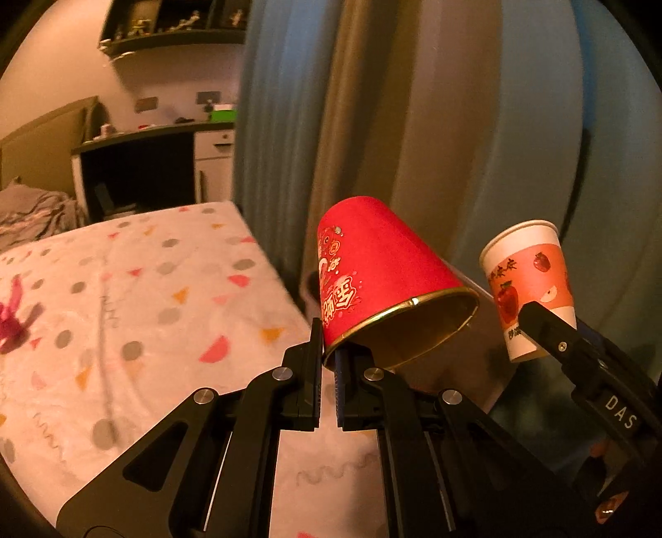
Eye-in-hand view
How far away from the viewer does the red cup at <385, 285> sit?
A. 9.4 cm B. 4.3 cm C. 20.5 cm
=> A. 9.4 cm
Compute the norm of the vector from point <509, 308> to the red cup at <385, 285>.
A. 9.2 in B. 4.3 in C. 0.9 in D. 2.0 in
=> B. 4.3 in
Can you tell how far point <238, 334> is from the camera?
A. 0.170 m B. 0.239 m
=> B. 0.239 m
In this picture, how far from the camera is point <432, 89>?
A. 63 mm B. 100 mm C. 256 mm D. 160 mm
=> C. 256 mm
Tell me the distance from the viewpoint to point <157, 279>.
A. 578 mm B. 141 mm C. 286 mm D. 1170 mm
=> C. 286 mm
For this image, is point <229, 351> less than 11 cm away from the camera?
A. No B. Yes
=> A. No
